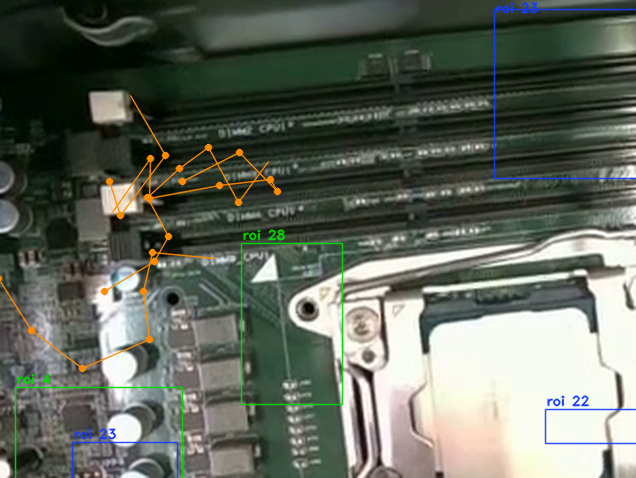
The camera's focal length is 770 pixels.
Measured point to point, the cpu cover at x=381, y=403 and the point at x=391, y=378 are 7 mm apart.
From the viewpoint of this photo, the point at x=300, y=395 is 187 mm away.
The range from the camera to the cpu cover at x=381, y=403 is 180 mm.
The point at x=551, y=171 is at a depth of 182 mm.
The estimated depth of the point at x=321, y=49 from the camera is 189 mm.
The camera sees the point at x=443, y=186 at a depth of 184 mm.
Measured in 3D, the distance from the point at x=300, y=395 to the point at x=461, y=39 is 95 mm.
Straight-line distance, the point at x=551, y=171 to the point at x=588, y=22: 38 mm.
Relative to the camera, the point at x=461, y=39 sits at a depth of 186 mm.
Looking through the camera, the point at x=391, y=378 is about 179 mm away.
